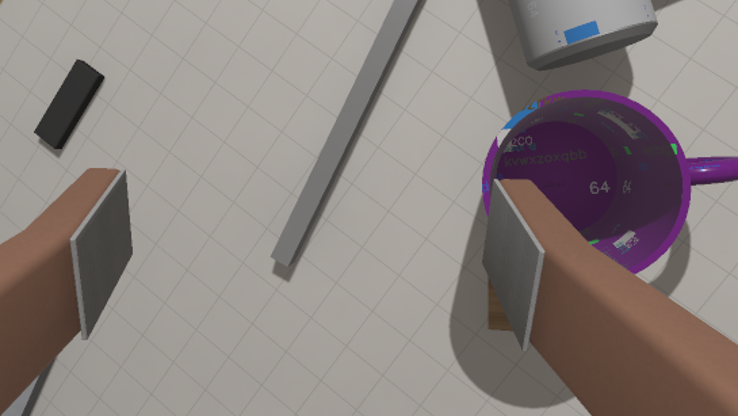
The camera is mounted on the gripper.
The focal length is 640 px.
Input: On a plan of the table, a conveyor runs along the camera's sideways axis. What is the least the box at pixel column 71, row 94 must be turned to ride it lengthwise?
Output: 55 deg.
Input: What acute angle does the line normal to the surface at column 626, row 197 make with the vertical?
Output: 84 deg.
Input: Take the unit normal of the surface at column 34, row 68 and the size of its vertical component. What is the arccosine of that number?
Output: 0 deg.
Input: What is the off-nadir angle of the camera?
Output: 10 deg.
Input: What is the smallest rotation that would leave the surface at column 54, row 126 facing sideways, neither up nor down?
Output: 90 deg.
